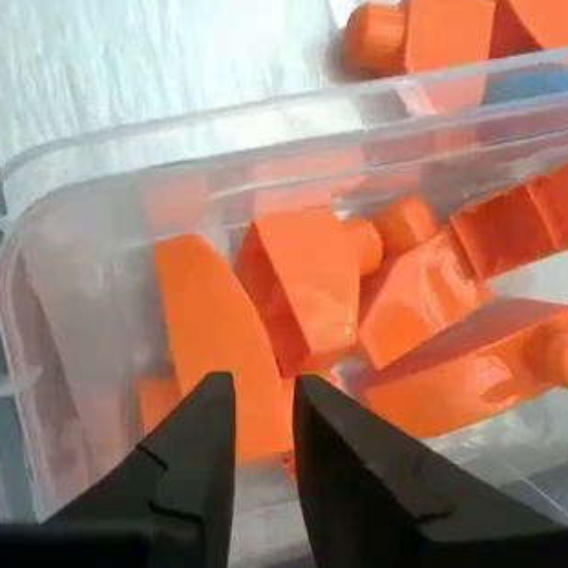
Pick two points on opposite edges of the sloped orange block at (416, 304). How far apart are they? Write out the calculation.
Actual size ≈ 3.7 cm
Opposite edges: (389, 260), (434, 333)
Size in pixels = √((434 - 389)² + (333 - 260)²) = 86 px
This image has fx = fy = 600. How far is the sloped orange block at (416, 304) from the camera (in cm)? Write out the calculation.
Depth = focal length · actual size / size in pixels = 600 · 3.7 / 86 = 25.8 cm
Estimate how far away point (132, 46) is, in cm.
26.7
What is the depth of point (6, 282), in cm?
12.4
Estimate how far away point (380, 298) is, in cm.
25.1
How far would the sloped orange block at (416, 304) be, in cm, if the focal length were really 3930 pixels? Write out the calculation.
Depth = focal length · actual size / size in pixels = 3930 · 3.7 / 86 = 169.1 cm
